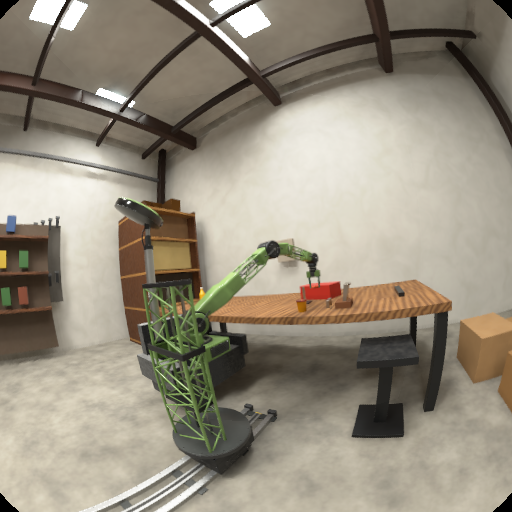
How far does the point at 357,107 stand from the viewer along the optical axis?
106.89 inches

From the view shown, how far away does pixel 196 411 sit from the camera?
0.76m

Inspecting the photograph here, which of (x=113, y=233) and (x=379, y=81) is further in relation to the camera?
(x=113, y=233)

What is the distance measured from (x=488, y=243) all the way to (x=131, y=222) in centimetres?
607.1

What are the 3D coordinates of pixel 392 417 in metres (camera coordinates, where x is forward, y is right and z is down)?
(0.941, 0.958, 1.133)

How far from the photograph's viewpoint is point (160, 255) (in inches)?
139.27

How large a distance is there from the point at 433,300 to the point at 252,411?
1.62 meters

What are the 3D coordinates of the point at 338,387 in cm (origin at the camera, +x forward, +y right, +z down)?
(160.2, 77.4, 123.4)

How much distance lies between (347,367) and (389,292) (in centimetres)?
99.0

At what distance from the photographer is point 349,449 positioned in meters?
0.82

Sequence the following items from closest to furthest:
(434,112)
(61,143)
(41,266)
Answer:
(434,112), (41,266), (61,143)

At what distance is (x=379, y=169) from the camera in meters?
2.64

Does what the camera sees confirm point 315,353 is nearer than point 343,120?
Yes

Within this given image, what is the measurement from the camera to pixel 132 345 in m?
3.39

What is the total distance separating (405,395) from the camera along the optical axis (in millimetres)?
1144

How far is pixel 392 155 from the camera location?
2509mm

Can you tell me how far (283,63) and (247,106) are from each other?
5.087ft

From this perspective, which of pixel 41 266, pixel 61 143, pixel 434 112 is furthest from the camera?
pixel 61 143

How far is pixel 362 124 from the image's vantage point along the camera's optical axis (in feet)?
8.89

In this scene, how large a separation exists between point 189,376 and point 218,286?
509mm

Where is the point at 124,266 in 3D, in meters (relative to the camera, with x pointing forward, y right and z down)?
(3.658, -2.644, 0.211)

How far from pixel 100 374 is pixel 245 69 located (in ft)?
16.70

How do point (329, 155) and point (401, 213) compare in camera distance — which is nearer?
point (401, 213)
